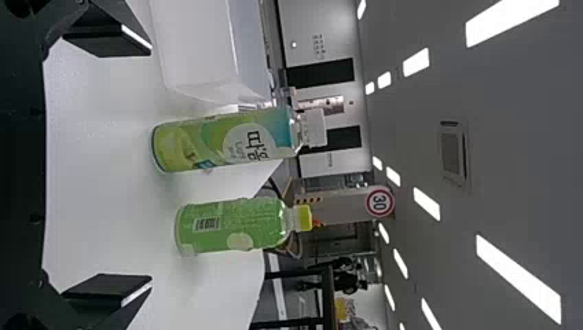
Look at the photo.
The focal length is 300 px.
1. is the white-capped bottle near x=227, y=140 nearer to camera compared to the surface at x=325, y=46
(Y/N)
Y
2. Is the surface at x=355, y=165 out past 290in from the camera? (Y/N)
Y
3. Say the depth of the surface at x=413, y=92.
approximately 5.496m
